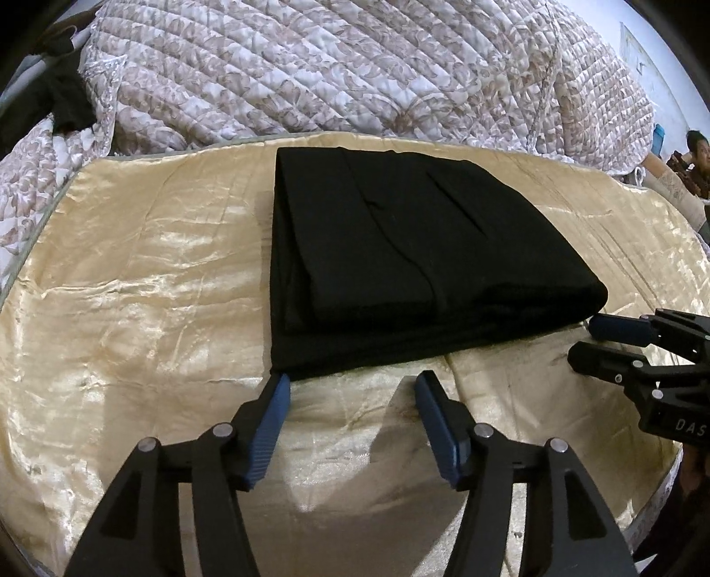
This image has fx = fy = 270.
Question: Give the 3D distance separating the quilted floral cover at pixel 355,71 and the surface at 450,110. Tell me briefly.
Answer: Just about 161 mm.

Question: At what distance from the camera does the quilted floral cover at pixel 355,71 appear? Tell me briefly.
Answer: About 288 mm.

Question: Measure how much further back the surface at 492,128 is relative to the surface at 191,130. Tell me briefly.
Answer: The surface at 492,128 sits 91 mm further back.

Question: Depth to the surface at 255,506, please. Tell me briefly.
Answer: Depth: 82 mm.

